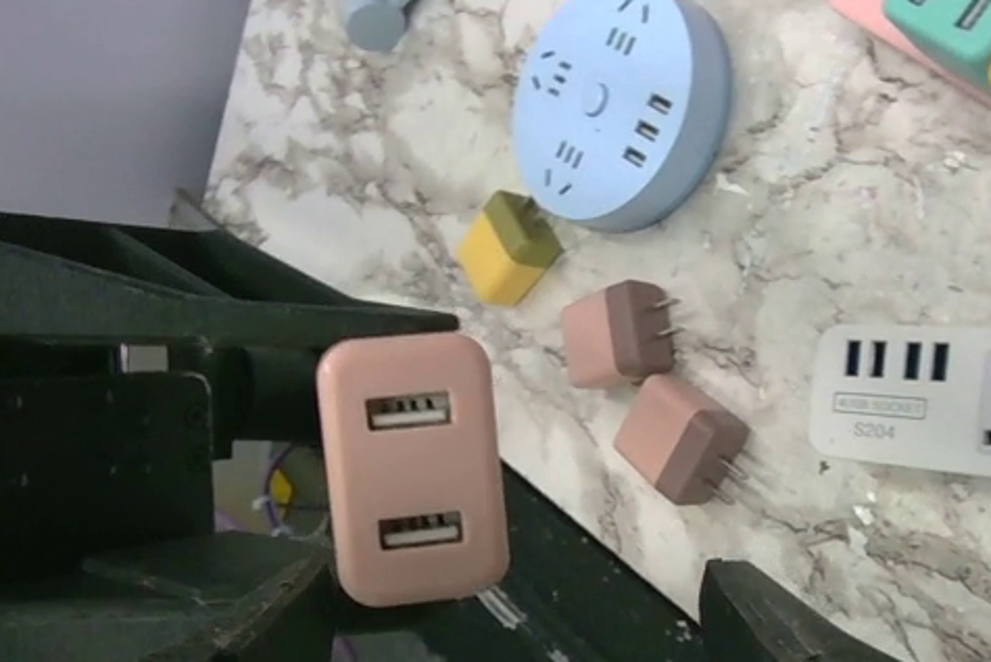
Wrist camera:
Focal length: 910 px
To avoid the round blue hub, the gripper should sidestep left.
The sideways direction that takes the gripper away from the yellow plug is right.
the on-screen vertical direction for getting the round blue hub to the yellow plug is down
